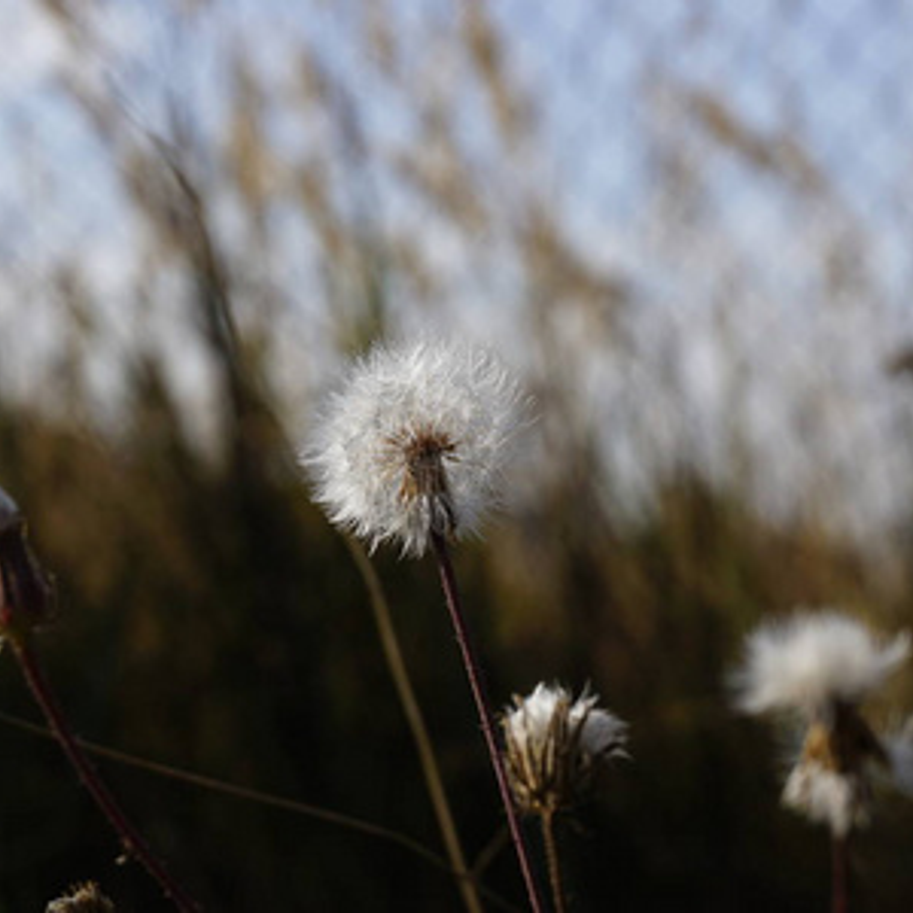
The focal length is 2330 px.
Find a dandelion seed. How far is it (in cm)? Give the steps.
Position in the image: (415, 445)
Edge pixels: (333, 521), (497, 363)
Span in the image = sqrt((497 - 333)**2 + (521 - 363)**2) = 228 px
Actual span ~ 3.7 cm
Depth = focal length * actual span / span in the image = 2330 * 3.7 / 228 = 37.8 cm
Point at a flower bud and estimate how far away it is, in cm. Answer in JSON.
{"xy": [7, 570], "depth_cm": 36.0}
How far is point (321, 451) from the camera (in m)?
0.385
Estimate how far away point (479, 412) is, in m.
0.378
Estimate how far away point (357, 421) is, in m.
0.381
